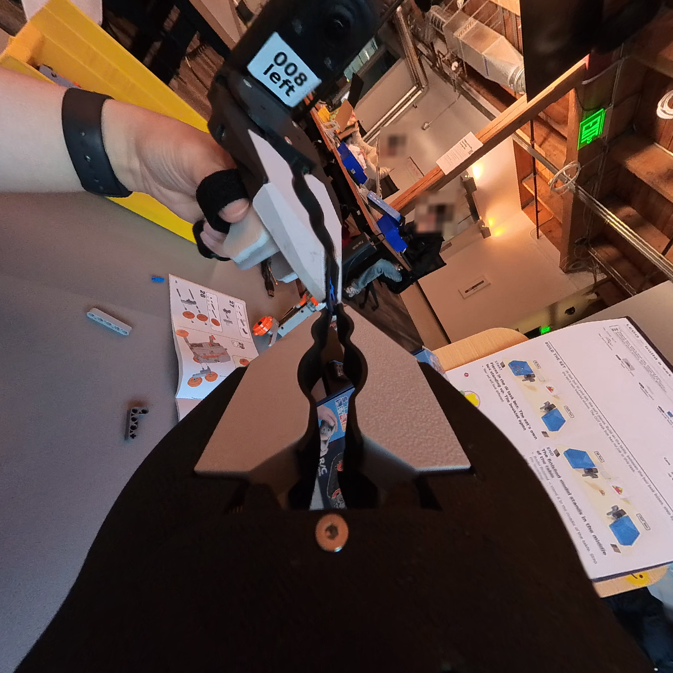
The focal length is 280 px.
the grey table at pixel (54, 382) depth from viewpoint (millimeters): 238
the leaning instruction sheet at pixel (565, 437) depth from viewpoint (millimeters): 381
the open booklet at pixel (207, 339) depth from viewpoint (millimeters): 376
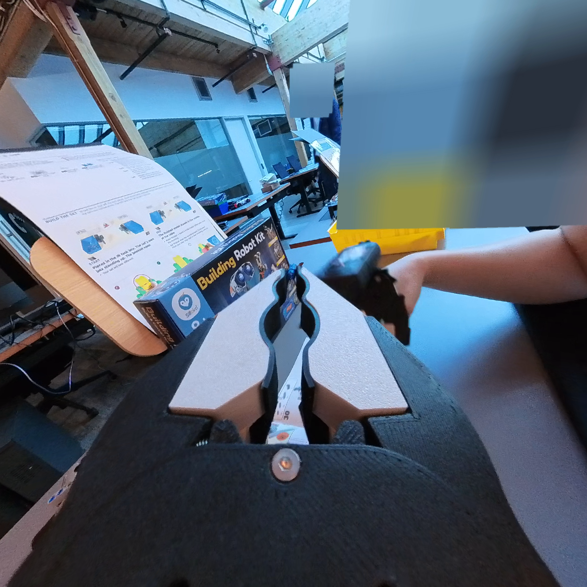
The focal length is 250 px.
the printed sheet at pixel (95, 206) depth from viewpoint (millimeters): 412
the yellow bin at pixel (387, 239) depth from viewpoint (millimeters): 663
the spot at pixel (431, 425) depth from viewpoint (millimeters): 60
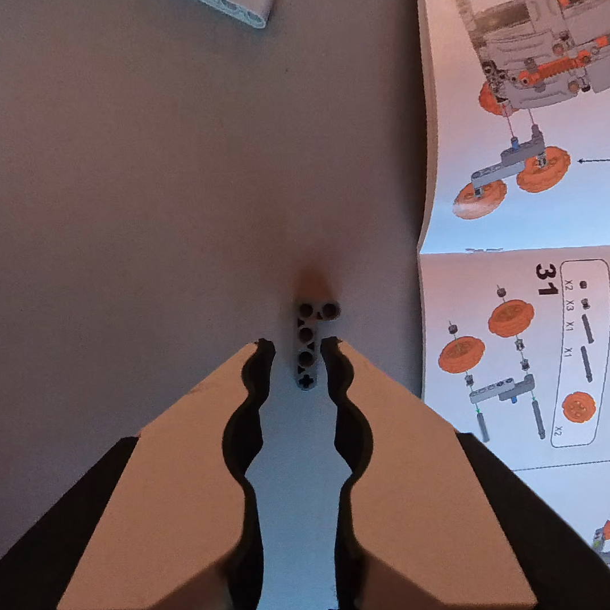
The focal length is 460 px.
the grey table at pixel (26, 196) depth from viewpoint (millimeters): 154
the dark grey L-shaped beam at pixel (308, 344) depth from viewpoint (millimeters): 158
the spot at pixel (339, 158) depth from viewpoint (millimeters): 164
